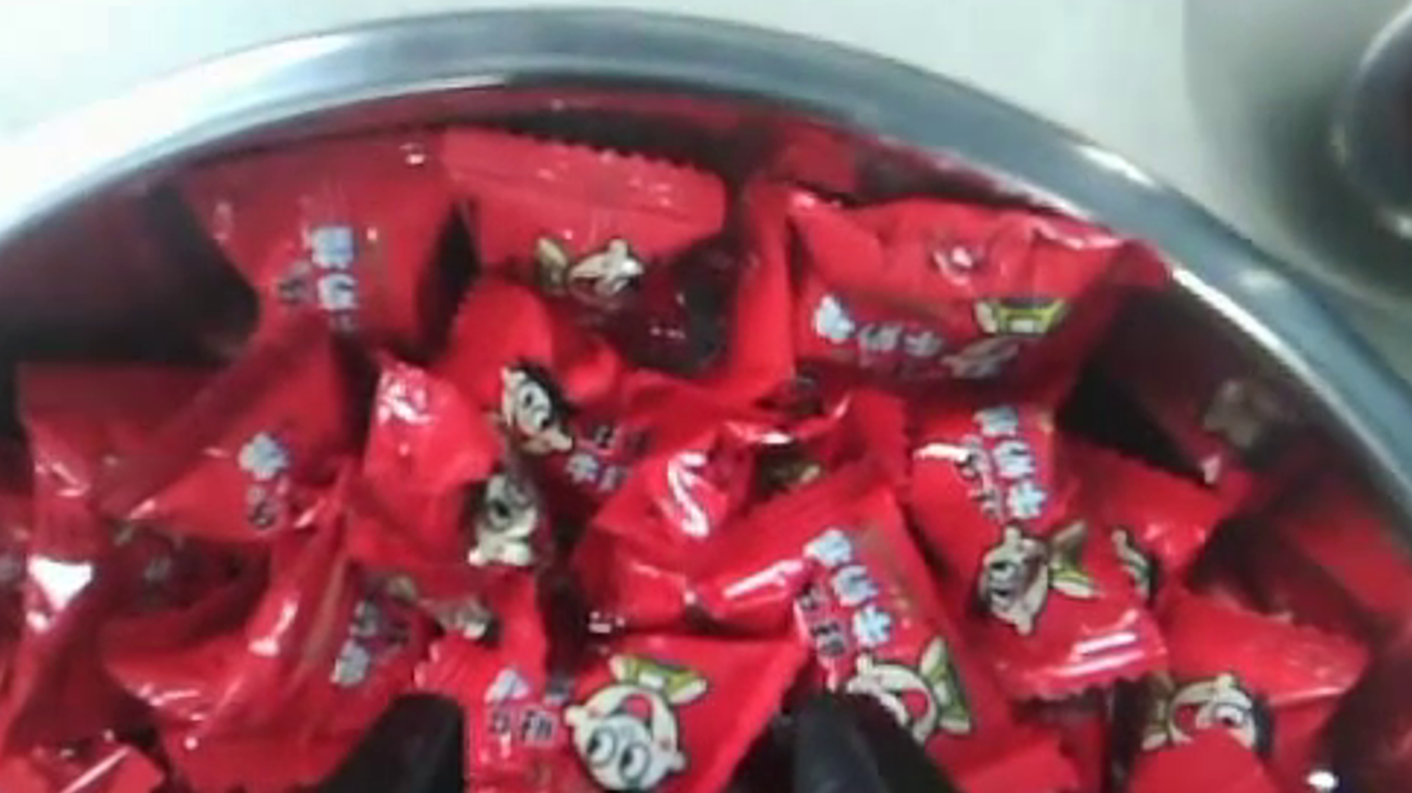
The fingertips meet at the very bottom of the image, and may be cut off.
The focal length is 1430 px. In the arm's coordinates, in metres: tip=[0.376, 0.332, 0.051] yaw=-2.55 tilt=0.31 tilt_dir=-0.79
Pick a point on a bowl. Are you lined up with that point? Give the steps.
Bowl: at (56, 252)
Spot straight below the gripper: (645, 707)
Gap right in the image ~ -0.064 m
Gap up in the image ~ 0.045 m
Image right, in the arm's axes = (cos(yaw), sin(yaw)) = (cos(-2.55), sin(-2.55)) = (-0.830, -0.558)
Image up, in the arm's axes = (-sin(yaw), cos(yaw)) = (0.558, -0.830)
Move = gap right * image right + gap up * image up = -0.064 * (-0.830, -0.558) + 0.045 * (0.558, -0.830) = (0.078, -0.002) m
New position = tip + move = (0.376, 0.332) + (0.078, -0.002) = (0.454, 0.330) m
Distance to move = sqrt(0.078**2 + (-0.002)**2) = 0.078 m
Lined up (within 0.02 m)? 0.078 >= 0.02, so no
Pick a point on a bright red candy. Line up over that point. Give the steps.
Bright red candy: at (331, 225)
Spot straight below the gripper: (645, 707)
Gap right in the image ~ -0.036 m
Gap up in the image ~ 0.049 m
Image right, in the arm's axes = (cos(yaw), sin(yaw)) = (cos(-2.55), sin(-2.55)) = (-0.830, -0.558)
Image up, in the arm's axes = (-sin(yaw), cos(yaw)) = (0.558, -0.830)
Move = gap right * image right + gap up * image up = -0.036 * (-0.830, -0.558) + 0.049 * (0.558, -0.830) = (0.057, -0.021) m
New position = tip + move = (0.376, 0.332) + (0.057, -0.021) = (0.433, 0.311) m
Distance to move = sqrt(0.057**2 + (-0.021)**2) = 0.061 m
Lined up before moving (within 0.02 m)? 0.061 >= 0.02, so no
